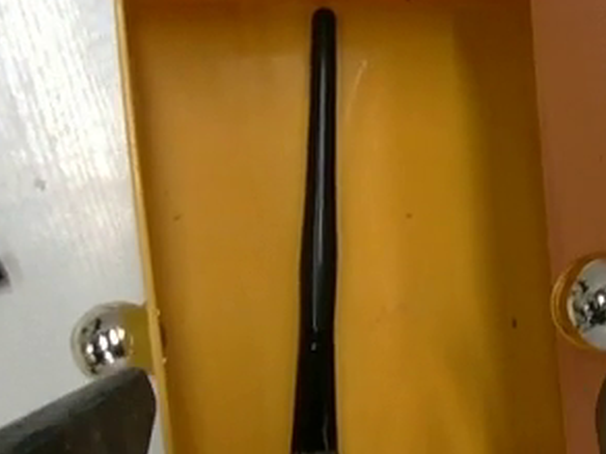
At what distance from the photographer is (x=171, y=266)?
0.260m

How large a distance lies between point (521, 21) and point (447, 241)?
8.3cm

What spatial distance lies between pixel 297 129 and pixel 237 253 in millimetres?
45

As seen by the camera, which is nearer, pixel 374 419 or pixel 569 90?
pixel 569 90

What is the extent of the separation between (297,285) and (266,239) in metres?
0.018

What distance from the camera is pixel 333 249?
0.263m

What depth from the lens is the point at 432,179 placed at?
0.914 ft

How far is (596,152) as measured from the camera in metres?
0.184

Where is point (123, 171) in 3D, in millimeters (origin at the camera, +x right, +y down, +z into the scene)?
(-75, -23, 359)

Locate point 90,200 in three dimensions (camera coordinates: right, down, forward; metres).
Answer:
(-0.088, -0.011, 0.355)

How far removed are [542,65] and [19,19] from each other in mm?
236

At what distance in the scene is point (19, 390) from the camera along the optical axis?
1.132ft

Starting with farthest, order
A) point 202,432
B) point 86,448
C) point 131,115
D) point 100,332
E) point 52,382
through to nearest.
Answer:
1. point 52,382
2. point 202,432
3. point 100,332
4. point 131,115
5. point 86,448

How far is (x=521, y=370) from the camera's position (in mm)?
280

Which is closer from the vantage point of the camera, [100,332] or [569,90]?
[569,90]

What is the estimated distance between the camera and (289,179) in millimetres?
270

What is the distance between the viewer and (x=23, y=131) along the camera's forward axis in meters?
0.353

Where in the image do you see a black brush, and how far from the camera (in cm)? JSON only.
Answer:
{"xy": [316, 314], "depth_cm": 26.0}
